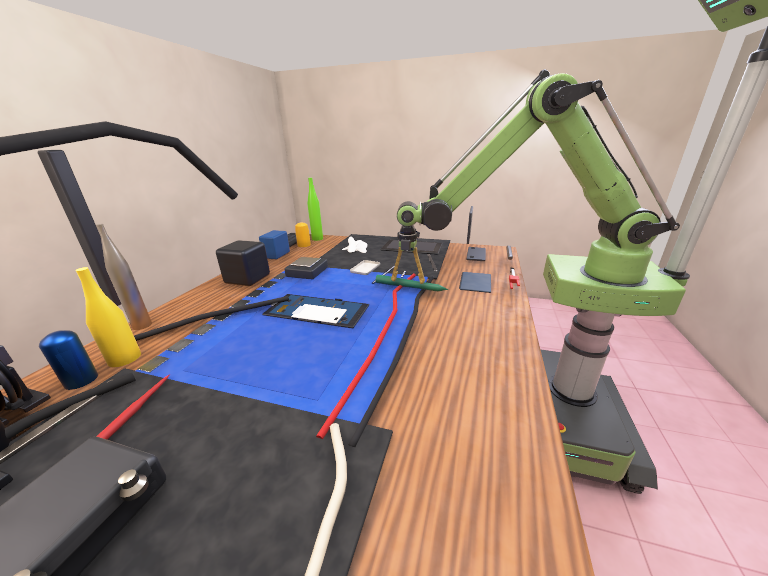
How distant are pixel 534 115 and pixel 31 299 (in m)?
2.01

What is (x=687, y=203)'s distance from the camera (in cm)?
229.3

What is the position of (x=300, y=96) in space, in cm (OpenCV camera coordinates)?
(-68.7, -157.6, 258.5)

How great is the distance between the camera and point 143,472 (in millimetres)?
510

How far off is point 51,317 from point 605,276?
2.22m

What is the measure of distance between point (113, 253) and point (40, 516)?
734 millimetres

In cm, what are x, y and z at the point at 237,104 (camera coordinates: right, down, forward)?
(-103.9, -130.1, 222.8)

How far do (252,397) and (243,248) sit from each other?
2.442 ft

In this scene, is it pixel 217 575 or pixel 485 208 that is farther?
pixel 485 208

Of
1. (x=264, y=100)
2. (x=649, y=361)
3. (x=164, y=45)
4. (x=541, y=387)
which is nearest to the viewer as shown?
(x=541, y=387)

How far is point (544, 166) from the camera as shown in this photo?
2.30 metres

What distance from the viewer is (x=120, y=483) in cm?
46.9

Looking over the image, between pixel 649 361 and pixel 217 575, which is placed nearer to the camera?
pixel 217 575

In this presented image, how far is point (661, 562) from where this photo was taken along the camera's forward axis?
1047mm

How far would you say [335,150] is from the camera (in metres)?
2.69

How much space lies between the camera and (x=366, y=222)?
2.89 metres

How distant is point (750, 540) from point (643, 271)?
1024 mm

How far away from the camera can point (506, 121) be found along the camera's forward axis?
2.25 m

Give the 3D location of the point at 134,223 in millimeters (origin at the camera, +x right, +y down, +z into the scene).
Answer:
(-1306, -338, 1644)

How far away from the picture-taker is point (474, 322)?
103.9 centimetres

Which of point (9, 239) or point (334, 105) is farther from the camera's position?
point (334, 105)

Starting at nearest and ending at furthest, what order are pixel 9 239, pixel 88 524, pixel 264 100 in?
pixel 88 524
pixel 9 239
pixel 264 100

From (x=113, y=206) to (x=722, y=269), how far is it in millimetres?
3412
